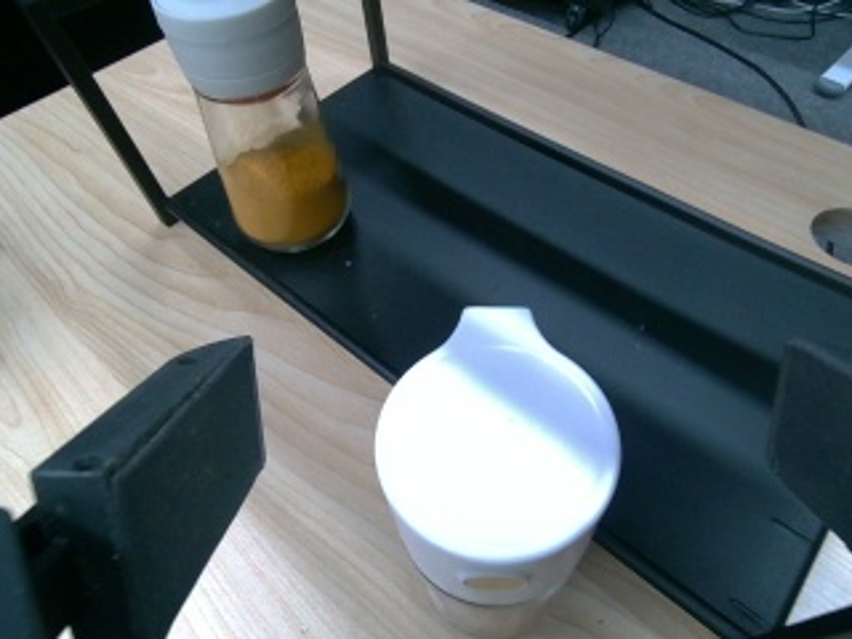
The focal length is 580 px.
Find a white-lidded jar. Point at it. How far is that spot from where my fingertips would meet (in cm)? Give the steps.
Where the fingertips would meet: at (502, 353), depth: about 11.2 cm
White-lidded jar: at (235, 41), depth: about 23.1 cm
Ahead = object depth - fingertip depth = 23.1 - 11.2 = 11.9 cm
Right of the fingertips: about -9.8 cm
Down from the fingertips: about -11.8 cm
Straight-line distance = sqrt(ahead^2 + right^2 + down^2) = sqrt(11.9^2 + (-9.8)^2 + (-11.8)^2) = 19.4 cm
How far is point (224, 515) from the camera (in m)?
0.078
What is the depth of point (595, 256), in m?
0.327
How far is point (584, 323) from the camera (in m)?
0.300
